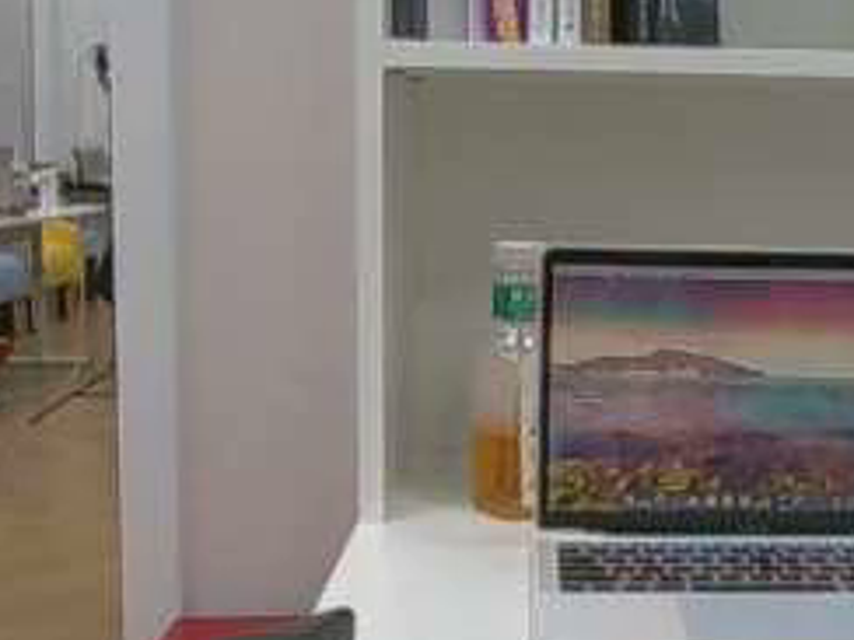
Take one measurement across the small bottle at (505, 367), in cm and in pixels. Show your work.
True size ≈ 19.9 cm
Opposite edges: (500, 515), (511, 243)
Size in the image = √((511 - 500)² + (515 - 243)²) = 272 px
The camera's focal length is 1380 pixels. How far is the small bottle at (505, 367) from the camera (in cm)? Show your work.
Distance from the camera = focal length × true size / size in the image = 1380 × 19.9 / 272 = 101.0 cm
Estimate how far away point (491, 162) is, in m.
1.19
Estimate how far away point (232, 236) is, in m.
1.20
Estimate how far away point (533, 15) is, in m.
1.01
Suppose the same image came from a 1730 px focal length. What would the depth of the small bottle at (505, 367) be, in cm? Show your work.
Distance from the camera = focal length × true size / size in the image = 1730 × 19.9 / 272 = 126.6 cm
